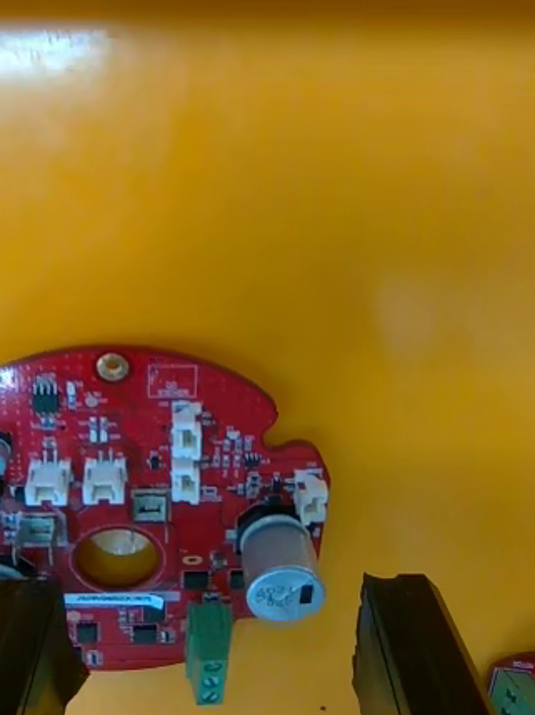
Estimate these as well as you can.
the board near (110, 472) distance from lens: 13.2 centimeters
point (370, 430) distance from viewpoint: 15.5 centimeters
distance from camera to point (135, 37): 11.7 centimeters
